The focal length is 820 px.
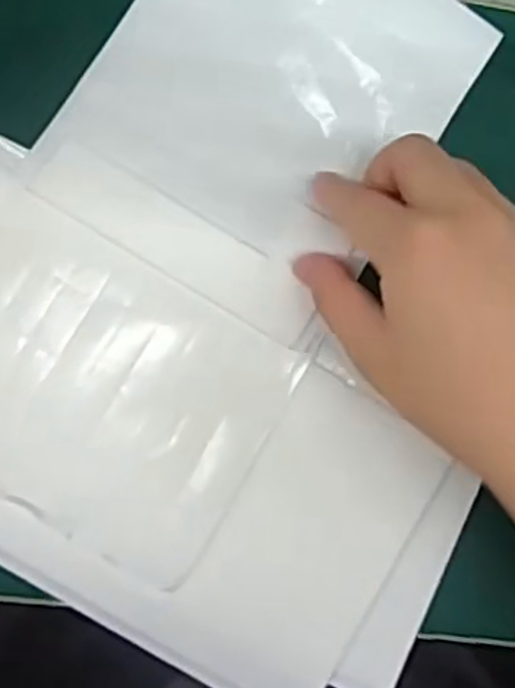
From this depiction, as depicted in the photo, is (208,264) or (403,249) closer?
(403,249)

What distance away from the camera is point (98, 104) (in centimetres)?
37.1

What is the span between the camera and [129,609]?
38.4cm

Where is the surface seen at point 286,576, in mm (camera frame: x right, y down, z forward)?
(14, 99, 389)

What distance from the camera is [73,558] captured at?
1.242 ft

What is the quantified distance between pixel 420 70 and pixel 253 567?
0.775 ft

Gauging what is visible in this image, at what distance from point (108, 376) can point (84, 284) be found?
1.67 inches

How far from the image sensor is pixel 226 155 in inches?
14.85

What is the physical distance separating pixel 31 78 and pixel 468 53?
8.35 inches

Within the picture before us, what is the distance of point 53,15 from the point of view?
0.401 m

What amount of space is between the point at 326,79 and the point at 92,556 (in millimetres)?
233

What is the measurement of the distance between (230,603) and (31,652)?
4.98 inches

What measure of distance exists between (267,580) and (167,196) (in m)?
0.176

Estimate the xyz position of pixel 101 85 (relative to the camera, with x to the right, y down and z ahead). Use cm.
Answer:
(-7.1, -11.9, 36.9)

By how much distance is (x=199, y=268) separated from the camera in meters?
0.380

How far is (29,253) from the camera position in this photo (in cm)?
37.6

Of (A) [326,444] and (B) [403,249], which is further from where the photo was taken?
(A) [326,444]

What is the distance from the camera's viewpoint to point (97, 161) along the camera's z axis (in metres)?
0.374

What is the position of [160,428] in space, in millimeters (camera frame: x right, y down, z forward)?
(-42, 34, 383)

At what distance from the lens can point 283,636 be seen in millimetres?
390
